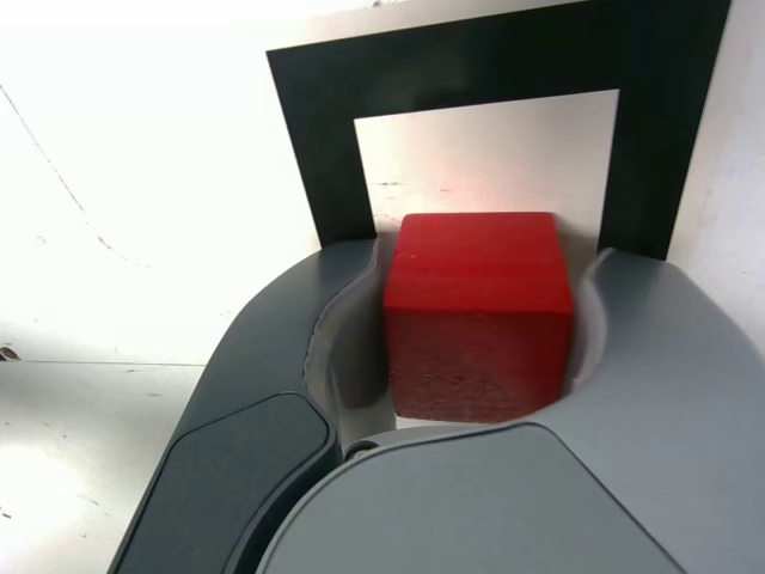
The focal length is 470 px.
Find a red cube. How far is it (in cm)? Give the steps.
Location: (479, 310)
Edges: (385, 317), (573, 317)
Size in the image = 573 - 385 = 188 px
Real size ≈ 4.0 cm
Distance from the camera = focal length · real size / size in the image = 470 · 4.0 / 188 = 10.0 cm
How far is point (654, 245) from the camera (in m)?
0.125
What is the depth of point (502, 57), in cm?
10.3
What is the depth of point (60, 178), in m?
0.144
